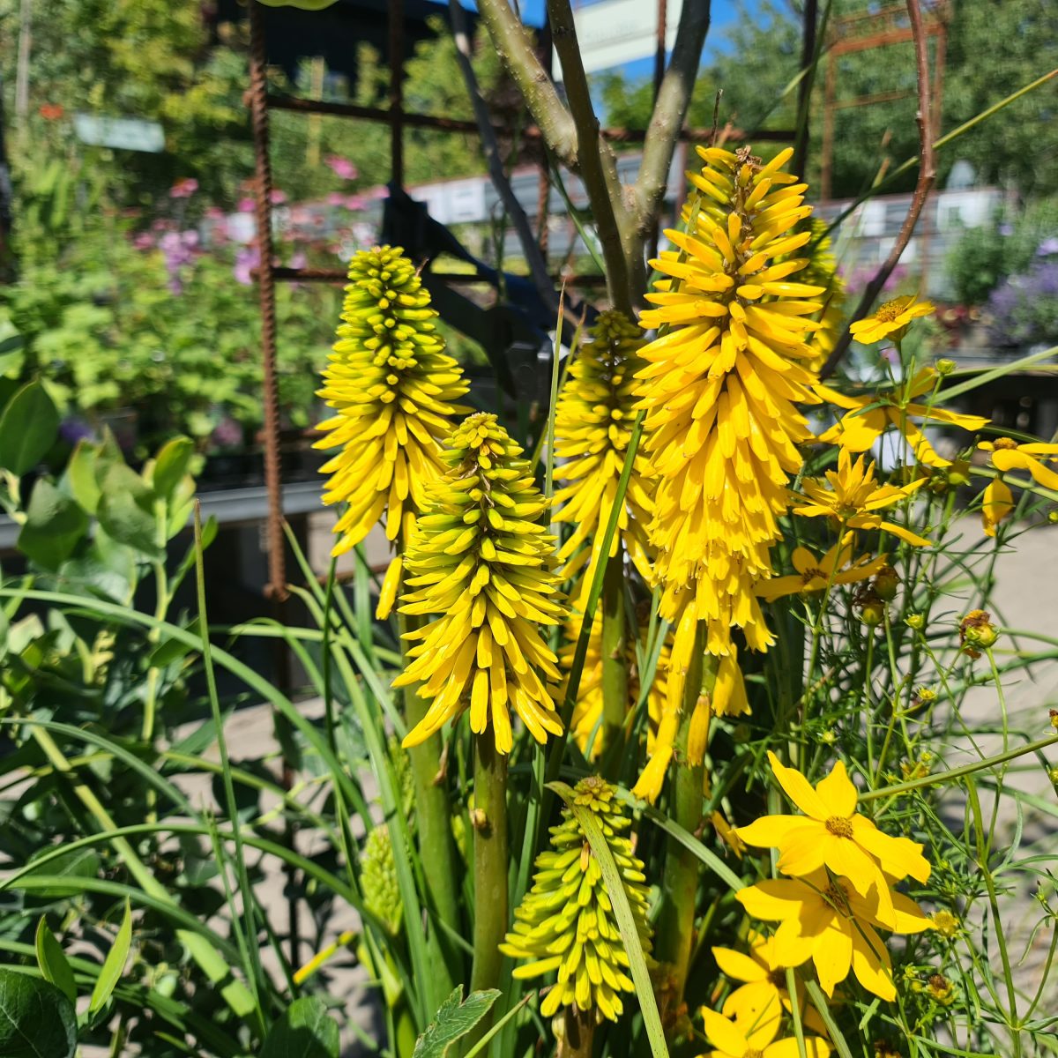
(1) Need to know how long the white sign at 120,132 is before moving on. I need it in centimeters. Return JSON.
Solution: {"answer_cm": 17.7}
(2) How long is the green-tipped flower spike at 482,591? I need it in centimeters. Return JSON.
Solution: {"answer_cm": 10.3}
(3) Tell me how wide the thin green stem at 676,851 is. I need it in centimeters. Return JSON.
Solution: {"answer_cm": 1.1}
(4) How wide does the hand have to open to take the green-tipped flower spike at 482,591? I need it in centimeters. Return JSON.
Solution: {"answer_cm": 4.7}
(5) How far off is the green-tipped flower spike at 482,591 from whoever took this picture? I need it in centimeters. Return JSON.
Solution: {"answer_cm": 38.6}
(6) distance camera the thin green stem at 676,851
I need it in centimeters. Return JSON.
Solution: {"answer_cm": 42.9}
